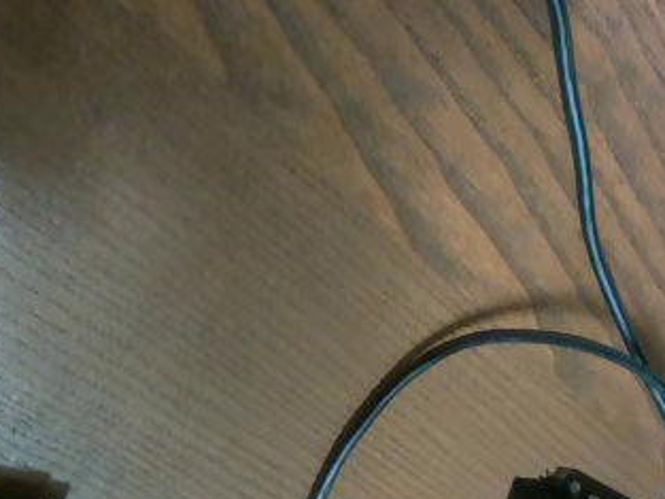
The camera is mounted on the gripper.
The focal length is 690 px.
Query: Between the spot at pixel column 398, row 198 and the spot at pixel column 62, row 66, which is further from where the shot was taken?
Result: Between the spot at pixel column 398, row 198 and the spot at pixel column 62, row 66, the one that lies farther from the camera is the spot at pixel column 398, row 198.
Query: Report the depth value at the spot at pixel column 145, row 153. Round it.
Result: The camera's distance to the spot at pixel column 145, row 153 comes out to 0.17 meters.
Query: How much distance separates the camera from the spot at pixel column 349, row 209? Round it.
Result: Looking through the camera, the spot at pixel column 349, row 209 is about 0.20 meters away.
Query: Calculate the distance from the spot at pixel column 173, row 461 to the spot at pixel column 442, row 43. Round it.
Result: Measured in 3D, the distance from the spot at pixel column 173, row 461 to the spot at pixel column 442, row 43 is 0.15 meters.
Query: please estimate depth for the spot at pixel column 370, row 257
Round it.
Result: The photo places the spot at pixel column 370, row 257 at a depth of 0.21 meters.
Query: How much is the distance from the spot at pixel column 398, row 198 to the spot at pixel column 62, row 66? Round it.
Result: The spot at pixel column 62, row 66 lies at a distance from the spot at pixel column 398, row 198 of about 0.10 meters.
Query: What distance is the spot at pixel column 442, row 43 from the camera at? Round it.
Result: The camera's distance to the spot at pixel column 442, row 43 comes out to 0.20 meters.
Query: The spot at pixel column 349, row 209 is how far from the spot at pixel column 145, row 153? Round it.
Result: The direct distance between the spot at pixel column 145, row 153 and the spot at pixel column 349, row 209 works out to 0.06 meters.
